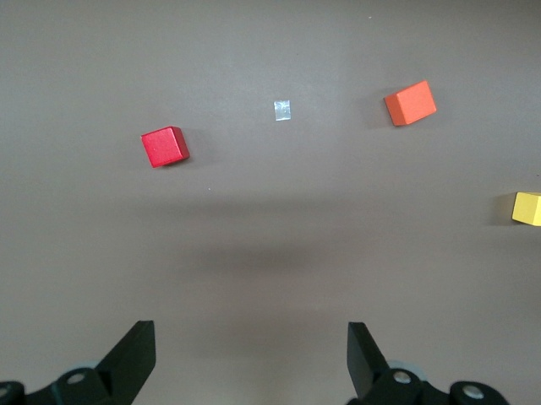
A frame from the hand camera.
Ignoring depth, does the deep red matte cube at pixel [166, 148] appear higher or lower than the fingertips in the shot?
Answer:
higher
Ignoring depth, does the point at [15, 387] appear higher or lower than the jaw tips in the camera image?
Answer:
lower
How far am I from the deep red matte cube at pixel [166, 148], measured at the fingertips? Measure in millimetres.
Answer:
369 millimeters
